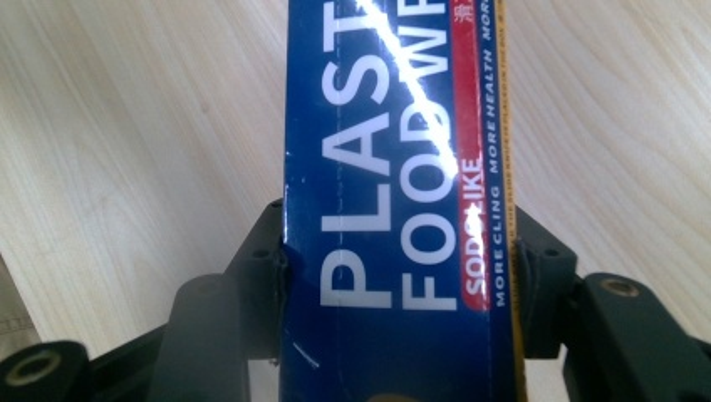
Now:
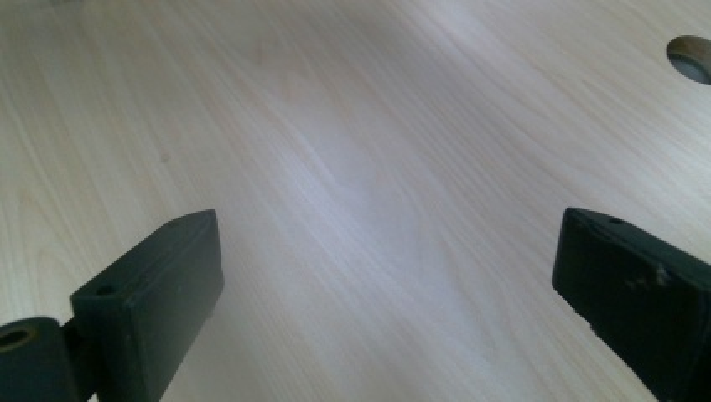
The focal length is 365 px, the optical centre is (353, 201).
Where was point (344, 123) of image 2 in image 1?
hidden
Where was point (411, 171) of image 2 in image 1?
hidden
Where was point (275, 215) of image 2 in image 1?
hidden
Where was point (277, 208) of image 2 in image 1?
hidden
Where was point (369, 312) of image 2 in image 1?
hidden
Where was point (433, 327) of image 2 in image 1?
hidden
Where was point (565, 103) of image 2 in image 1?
[652, 58]
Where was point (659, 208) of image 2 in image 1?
out of view
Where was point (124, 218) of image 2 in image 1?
[173, 171]
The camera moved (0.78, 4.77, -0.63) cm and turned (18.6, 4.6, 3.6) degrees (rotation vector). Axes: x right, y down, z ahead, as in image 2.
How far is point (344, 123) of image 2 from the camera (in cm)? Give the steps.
In image 1: hidden, so can't triangulate
Depth by eye: about 23.7 cm
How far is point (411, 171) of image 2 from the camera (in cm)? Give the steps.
In image 1: hidden, so can't triangulate
Depth by eye: about 22.4 cm
